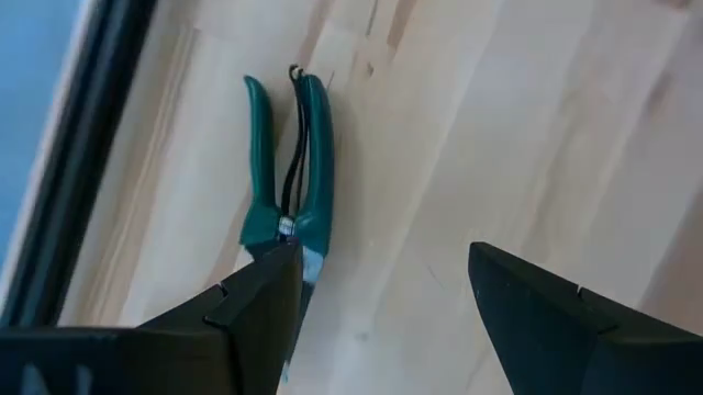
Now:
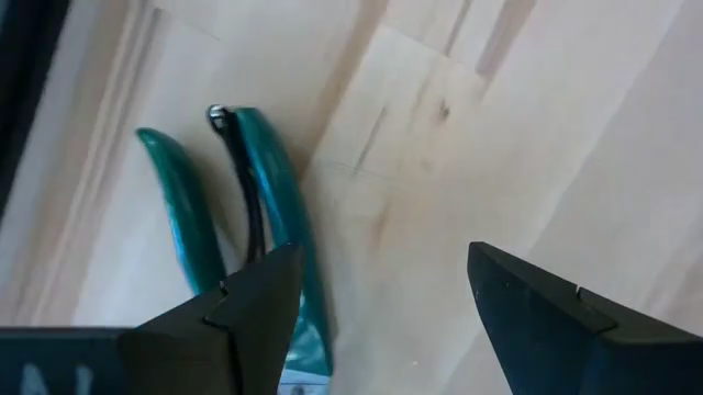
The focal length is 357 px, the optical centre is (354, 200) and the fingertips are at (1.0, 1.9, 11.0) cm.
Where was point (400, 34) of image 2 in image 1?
[338, 26]
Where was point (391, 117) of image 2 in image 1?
[338, 76]
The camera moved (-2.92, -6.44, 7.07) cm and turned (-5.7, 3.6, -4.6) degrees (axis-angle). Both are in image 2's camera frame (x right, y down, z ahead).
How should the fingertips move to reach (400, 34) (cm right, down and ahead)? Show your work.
Same point in image 1: (338, 26)
Lens distortion: small
With the camera's turn undone = (338, 26) rotated by (5.7, -3.6, 4.6) degrees = (330, -23)
Disparity in x = 330 - 400 = -70 px
Pixels from centre = 330 - 354 = -24 px
Depth = (focal length * move right - pixels from centre * move ahead) / disparity = (357 * (-2.92) - (-24) * 7.07) / (-70) = (-1042.44 - (-169.68)) / (-70) = -872.76 / (-70) = 12.5 cm
Right of the camera = (x - centre x) * depth / focal length = (400 - 354) * 12.5 / 357 = 1.6 cm
Down from the camera = (y - centre y) * depth / focal length = (34 - 200) * 12.5 / 357 = -5.8 cm
From the fingertips = (right, down, depth) - fingertips = (1.6, -5.8, 12.5) - (1.0, 1.9, 11.0) = (0.6, -7.7, 1.5) cm
Would closing now pinch that exact spot? no
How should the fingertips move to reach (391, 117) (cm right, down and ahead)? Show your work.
Same point in image 1: (338, 76)
Lens distortion: small
With the camera's turn undone = (338, 76) rotated by (5.7, -3.6, 4.6) degrees = (326, 32)
Disparity in y = 32 - 117 = -85 px
Pixels from centre = 32 - 200 = -168 px
Depth = (focal length * move down - pixels from centre * move ahead) / disparity = (357 * (-6.44) - (-168) * 7.07) / (-85) = (-2299.08 - (-1187.76)) / (-85) = -1111.32 / (-85) = 13.1 cm
Right of the camera = (x - centre x) * depth / focal length = (391 - 354) * 13.1 / 357 = 1.4 cm
Down from the camera = (y - centre y) * depth / focal length = (117 - 200) * 13.1 / 357 = -3.0 cm
From the fingertips = (right, down, depth) - fingertips = (1.4, -3.0, 13.1) - (1.0, 1.9, 11.0) = (0.4, -4.9, 2.1) cm
Would closing now pinch that exact spot? no
